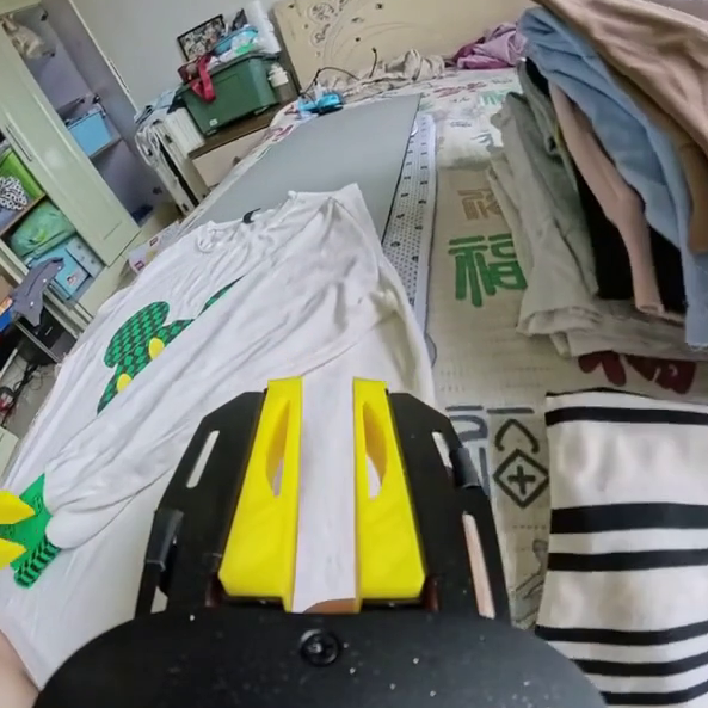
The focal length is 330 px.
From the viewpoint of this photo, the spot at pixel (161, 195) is 230.2 centimeters away.
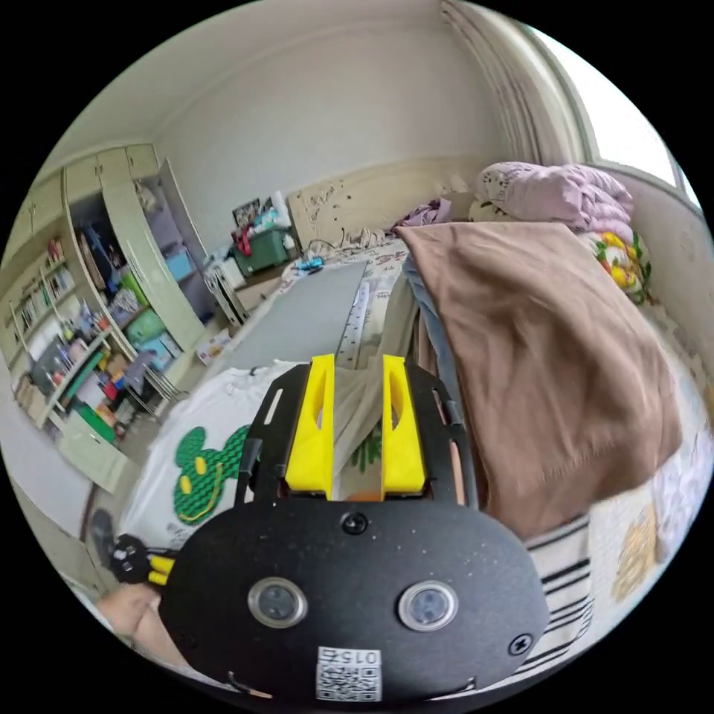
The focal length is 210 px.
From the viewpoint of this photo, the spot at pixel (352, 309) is 69.5 centimeters away.
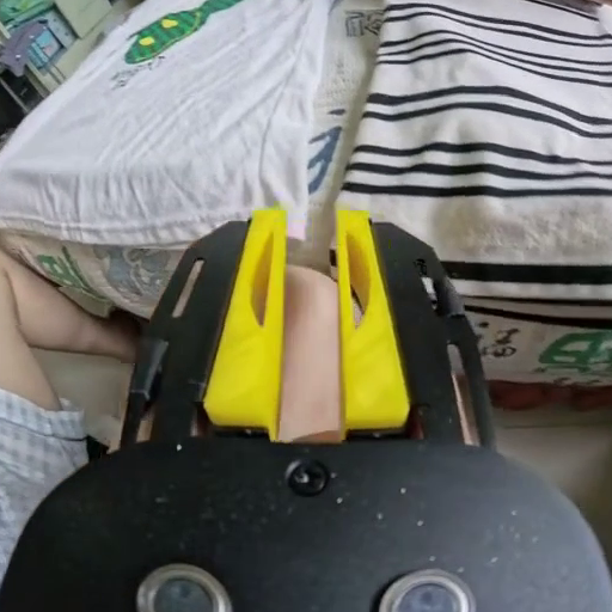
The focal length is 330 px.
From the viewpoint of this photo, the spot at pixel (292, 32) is 32.1 centimeters away.
